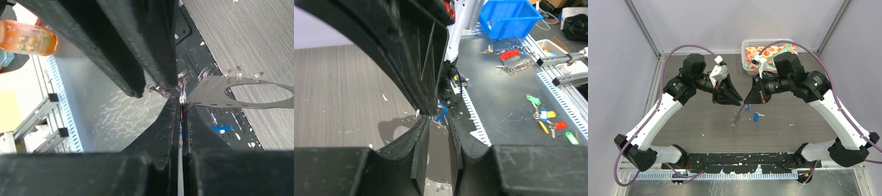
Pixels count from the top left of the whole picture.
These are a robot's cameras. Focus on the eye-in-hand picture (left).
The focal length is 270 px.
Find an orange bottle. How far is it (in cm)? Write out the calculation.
Pixel: (21, 37)
Opposite edges: (12, 51), (18, 21)
Span in the image = √((18 − 12)² + (51 − 21)²) = 31 px
Real span ≈ 8.6 cm
Distance from the camera = focal length × real span ÷ span in the image = 270 × 8.6 ÷ 31 = 74.9 cm
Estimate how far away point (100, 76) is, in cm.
71.8
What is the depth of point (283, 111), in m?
0.463
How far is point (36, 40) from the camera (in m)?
0.774
